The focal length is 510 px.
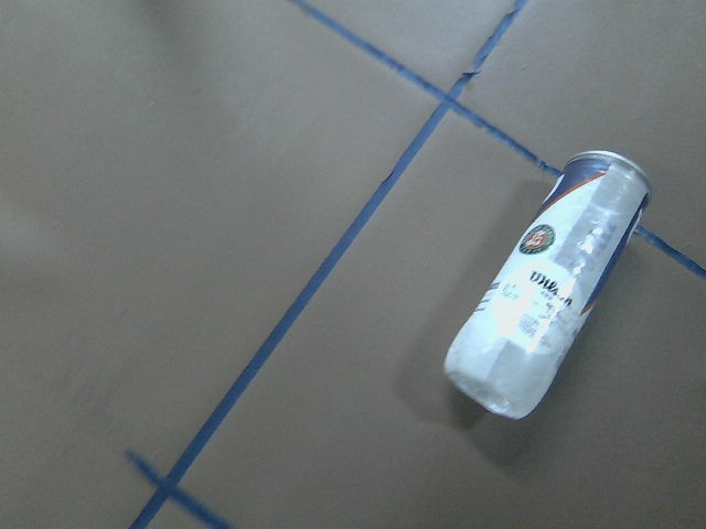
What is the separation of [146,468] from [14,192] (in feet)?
0.82

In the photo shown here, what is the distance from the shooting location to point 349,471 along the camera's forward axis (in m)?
0.40

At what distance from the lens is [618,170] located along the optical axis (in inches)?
16.17

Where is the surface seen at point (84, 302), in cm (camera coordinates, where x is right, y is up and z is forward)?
(-21.4, -2.8, 40.7)

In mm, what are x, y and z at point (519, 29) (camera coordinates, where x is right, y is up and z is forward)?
(168, 243, 521)

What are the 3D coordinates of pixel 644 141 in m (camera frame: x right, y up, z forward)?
(0.285, 0.124, 0.502)

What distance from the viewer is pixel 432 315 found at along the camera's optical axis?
1.427ft

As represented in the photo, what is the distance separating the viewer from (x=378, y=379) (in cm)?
41.7

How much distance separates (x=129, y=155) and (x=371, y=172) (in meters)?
0.21

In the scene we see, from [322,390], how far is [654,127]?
0.41 meters

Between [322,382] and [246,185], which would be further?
[246,185]

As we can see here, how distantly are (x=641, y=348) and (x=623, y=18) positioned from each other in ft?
1.15

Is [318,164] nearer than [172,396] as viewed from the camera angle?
No

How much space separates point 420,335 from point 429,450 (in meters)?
0.09

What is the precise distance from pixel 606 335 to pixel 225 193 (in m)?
0.35

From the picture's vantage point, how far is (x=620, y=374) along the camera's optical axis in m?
0.44

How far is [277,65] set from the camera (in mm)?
481

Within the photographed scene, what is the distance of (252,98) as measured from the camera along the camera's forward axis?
0.47 m

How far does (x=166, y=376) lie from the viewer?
399mm

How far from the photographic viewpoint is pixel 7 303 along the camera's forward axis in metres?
0.40

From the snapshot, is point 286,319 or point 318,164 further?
point 318,164
